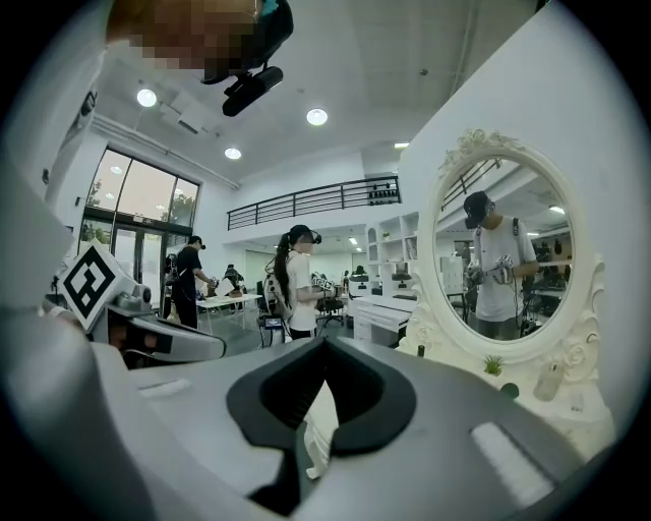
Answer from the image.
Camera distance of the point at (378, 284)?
The camera is 236.6 centimetres from the point at (378, 284).
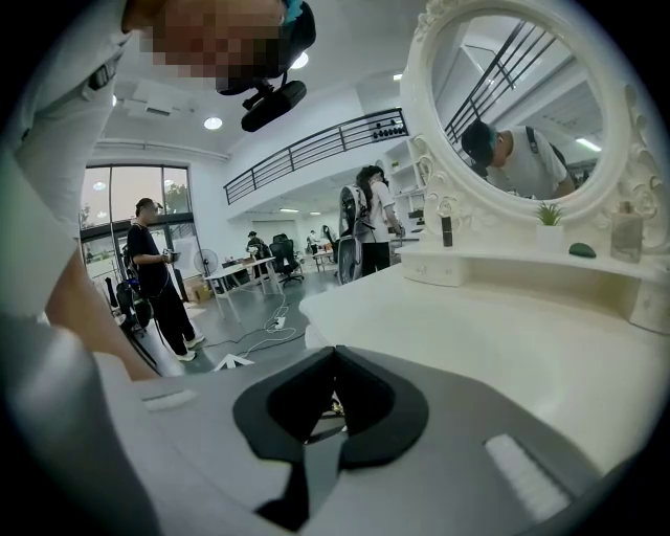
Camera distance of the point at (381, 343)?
The camera is 22.8 centimetres from the point at (381, 343).
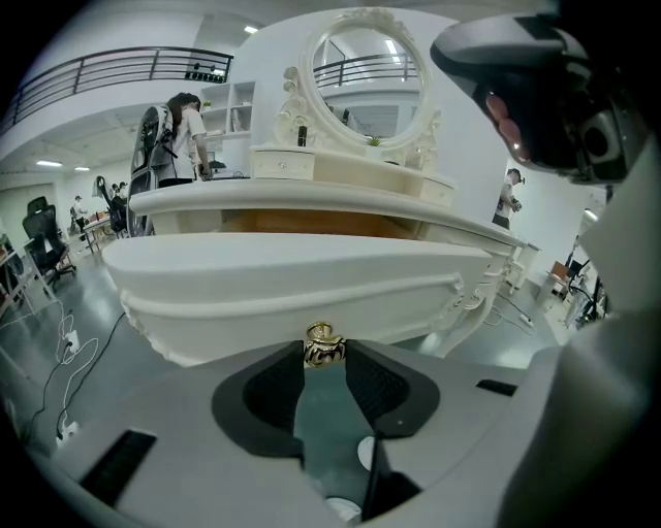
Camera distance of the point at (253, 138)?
The camera is 134.3 centimetres from the point at (253, 138).
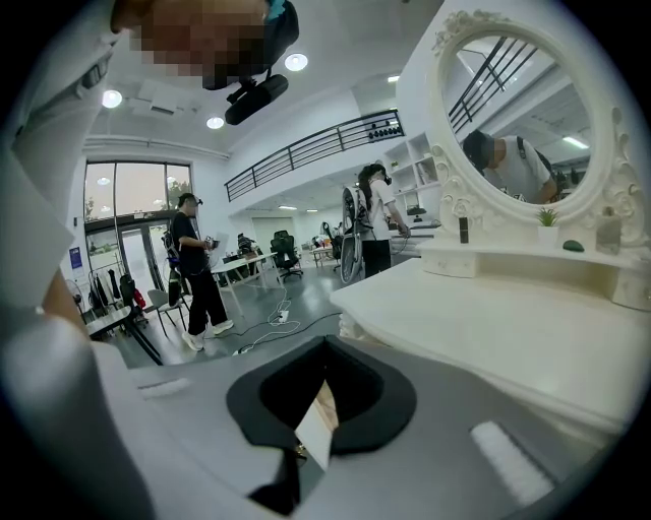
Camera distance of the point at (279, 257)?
The camera is 326.8 centimetres from the point at (279, 257).
